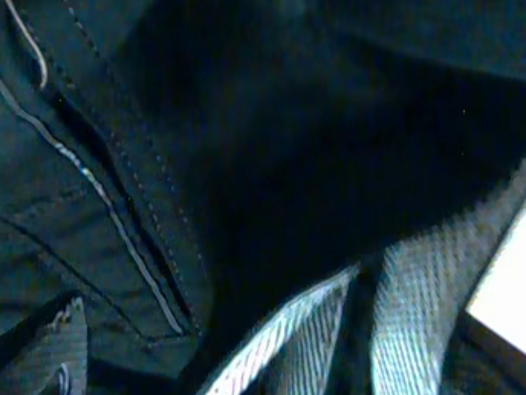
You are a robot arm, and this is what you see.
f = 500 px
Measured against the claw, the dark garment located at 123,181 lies left.
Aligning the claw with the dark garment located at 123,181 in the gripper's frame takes 48 millimeters to the left and 23 millimeters down.
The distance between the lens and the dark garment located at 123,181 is 185 millimeters.
